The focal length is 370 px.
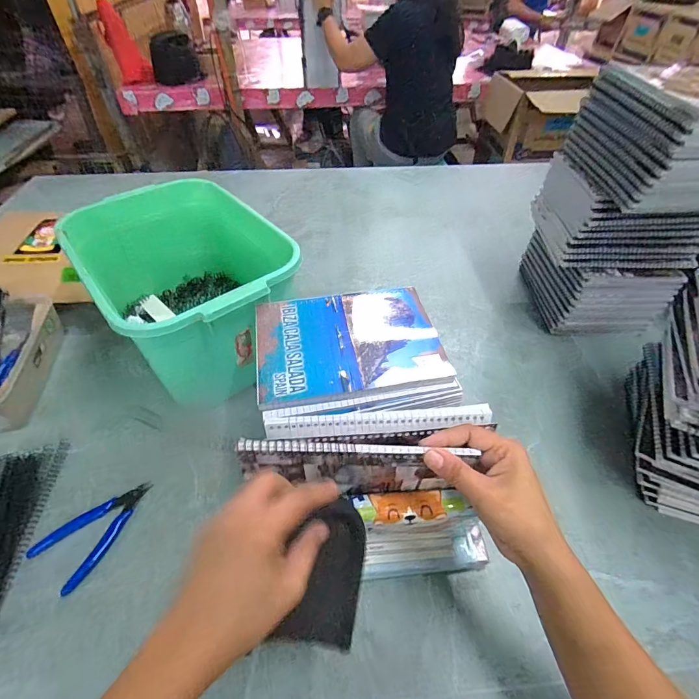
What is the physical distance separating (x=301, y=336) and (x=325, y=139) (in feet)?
7.247

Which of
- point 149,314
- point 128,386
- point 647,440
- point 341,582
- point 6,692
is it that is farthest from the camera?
point 149,314

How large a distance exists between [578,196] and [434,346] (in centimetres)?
35.0

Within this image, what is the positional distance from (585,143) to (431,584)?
0.617 meters

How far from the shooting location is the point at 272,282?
45.2 centimetres

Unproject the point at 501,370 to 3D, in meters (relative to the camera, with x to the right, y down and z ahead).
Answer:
(0.239, 0.033, 0.589)

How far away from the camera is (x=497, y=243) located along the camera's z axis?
2.672 feet

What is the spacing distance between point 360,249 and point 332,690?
2.353ft

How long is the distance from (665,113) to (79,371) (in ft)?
2.773

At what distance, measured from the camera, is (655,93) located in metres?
0.433

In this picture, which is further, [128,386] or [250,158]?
[250,158]

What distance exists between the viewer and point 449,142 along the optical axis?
1.672 metres

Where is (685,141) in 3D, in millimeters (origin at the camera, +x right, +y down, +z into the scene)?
(363, -224, 404)

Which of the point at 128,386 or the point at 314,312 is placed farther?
the point at 128,386

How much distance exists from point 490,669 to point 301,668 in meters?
0.179

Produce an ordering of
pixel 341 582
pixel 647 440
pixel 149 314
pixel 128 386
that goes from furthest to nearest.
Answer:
1. pixel 149 314
2. pixel 128 386
3. pixel 647 440
4. pixel 341 582

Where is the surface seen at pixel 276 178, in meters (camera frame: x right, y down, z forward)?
(-0.214, -0.501, 1.094)

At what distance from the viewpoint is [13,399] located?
499 mm

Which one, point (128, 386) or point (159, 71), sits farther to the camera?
point (159, 71)

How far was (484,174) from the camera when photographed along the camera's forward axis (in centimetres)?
100.5

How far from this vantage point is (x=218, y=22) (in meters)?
1.601

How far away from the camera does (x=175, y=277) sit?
0.696 m

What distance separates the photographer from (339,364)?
387mm
